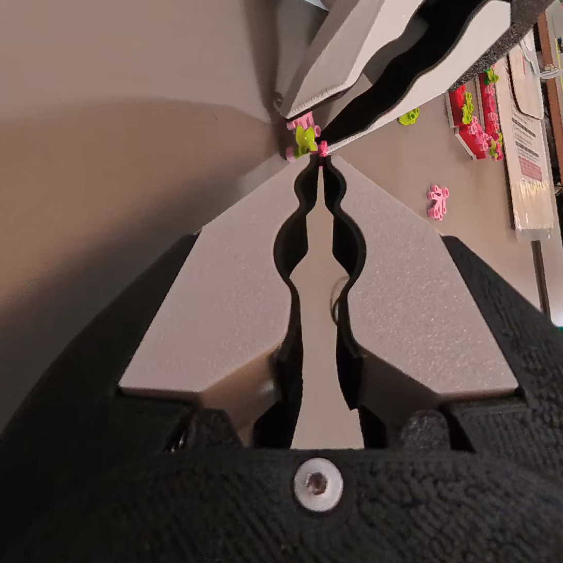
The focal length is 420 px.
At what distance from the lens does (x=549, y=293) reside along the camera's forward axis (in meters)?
0.486

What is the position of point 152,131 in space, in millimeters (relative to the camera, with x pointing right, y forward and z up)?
(-37, 117, 44)

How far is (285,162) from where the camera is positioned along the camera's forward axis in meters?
0.157

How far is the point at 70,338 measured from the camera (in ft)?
0.352

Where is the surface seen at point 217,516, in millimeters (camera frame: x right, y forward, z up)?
(-7, 55, -25)

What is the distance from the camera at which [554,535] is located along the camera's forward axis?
0.165ft

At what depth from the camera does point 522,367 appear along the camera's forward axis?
0.069m

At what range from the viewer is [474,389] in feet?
0.219

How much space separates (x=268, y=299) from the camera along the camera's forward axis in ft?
0.273

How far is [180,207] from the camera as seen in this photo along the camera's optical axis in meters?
0.125

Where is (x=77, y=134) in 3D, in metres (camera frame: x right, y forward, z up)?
(-0.050, 0.104, 0.038)

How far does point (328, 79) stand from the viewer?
0.134m
